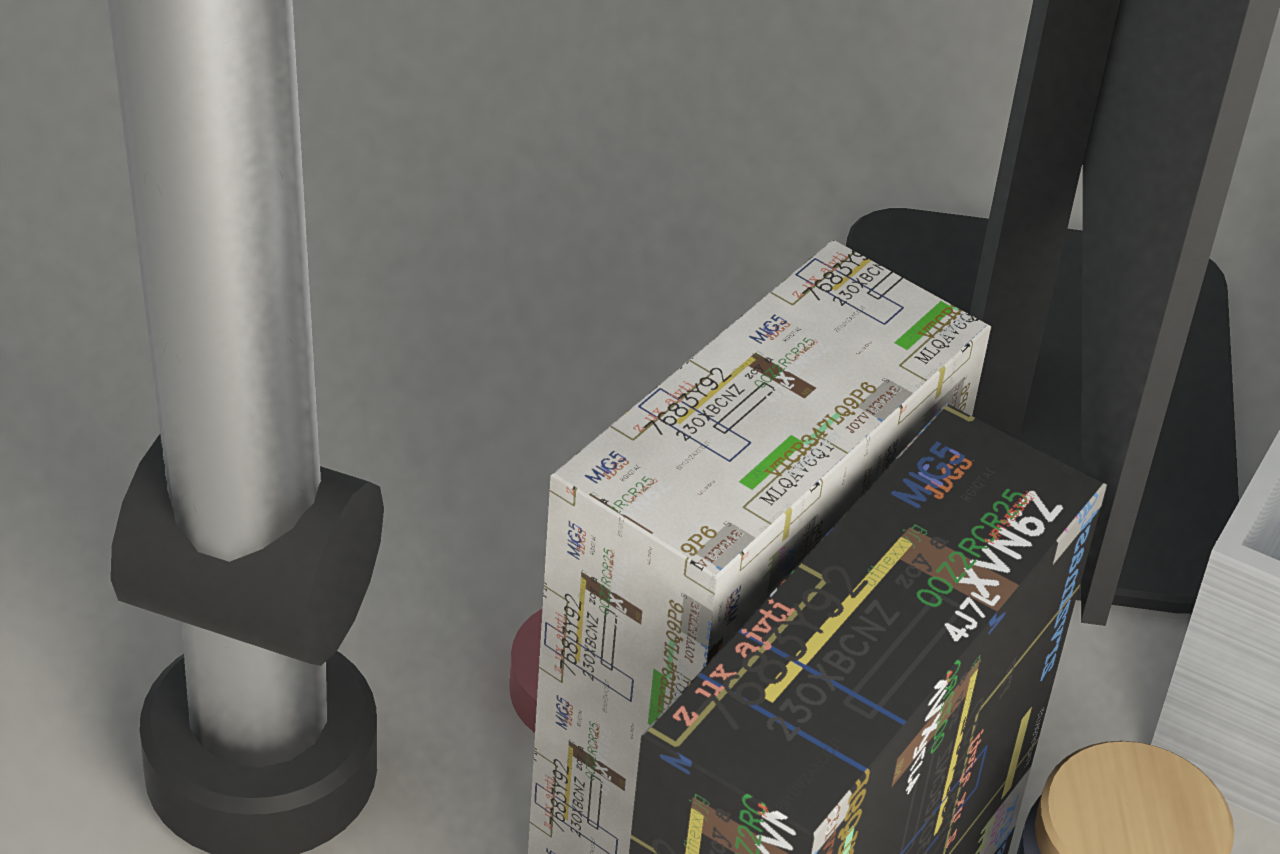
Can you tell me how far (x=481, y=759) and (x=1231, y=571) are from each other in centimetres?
28.0

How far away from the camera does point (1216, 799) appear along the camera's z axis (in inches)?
33.77

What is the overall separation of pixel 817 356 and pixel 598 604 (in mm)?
106

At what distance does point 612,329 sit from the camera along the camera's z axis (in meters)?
1.176

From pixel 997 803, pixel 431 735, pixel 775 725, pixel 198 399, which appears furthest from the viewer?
pixel 431 735

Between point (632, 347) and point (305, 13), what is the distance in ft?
0.906

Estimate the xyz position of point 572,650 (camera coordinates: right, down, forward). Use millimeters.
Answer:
(-21, 71, 865)

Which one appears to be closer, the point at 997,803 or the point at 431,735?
the point at 997,803

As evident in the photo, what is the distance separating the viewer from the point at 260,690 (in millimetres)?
925

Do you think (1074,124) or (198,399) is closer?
(198,399)

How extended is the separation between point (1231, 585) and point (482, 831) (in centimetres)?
28.0

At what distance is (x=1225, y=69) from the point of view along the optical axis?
0.730 metres

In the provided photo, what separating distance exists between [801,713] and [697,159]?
21.18 inches

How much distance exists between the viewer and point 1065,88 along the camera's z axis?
3.308 feet

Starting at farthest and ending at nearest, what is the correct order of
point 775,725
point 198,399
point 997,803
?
point 997,803, point 198,399, point 775,725

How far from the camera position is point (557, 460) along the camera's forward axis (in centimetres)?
111.8

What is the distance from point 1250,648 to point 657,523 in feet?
0.865

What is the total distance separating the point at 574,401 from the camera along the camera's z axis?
1.143 metres

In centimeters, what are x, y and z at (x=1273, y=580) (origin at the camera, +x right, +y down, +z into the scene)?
(21.7, 5.3, 93.5)

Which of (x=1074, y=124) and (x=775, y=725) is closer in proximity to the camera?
(x=775, y=725)

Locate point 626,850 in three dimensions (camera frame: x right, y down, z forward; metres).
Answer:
(-0.005, 0.141, 0.910)

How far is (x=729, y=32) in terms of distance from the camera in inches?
52.48

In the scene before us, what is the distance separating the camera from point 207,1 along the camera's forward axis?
2.328 feet
